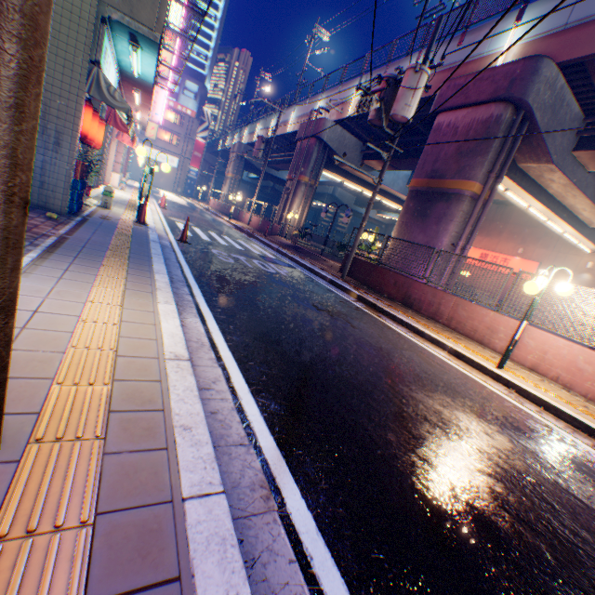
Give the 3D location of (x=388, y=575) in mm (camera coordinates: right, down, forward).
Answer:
(523, 1601, 1717)

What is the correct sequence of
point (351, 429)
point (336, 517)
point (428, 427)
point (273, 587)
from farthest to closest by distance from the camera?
point (428, 427), point (351, 429), point (336, 517), point (273, 587)

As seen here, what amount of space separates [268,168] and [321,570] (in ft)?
149

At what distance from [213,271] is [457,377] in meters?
5.74

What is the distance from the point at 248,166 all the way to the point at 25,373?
45058 millimetres

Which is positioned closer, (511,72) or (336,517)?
(336,517)

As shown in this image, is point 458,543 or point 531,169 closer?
point 458,543

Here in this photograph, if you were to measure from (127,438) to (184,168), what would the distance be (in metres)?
54.3

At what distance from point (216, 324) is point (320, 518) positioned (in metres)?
2.89

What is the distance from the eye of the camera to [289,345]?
445cm

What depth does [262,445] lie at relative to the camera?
7.71 ft

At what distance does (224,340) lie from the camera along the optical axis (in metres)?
3.88

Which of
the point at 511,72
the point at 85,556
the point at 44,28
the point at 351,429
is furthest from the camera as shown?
the point at 511,72

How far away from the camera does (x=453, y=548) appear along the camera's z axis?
203cm

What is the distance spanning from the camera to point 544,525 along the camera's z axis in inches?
100

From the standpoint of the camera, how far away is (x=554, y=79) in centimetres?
1029

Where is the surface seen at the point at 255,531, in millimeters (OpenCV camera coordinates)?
(-240, 1327, 1688)

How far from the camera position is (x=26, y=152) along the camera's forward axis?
3.55ft

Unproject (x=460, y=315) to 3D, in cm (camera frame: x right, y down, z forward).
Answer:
(493, 55, 899)

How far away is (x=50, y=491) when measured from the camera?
1.36 m

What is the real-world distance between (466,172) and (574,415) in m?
9.40

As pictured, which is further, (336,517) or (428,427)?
(428,427)

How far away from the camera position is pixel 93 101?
10109 mm
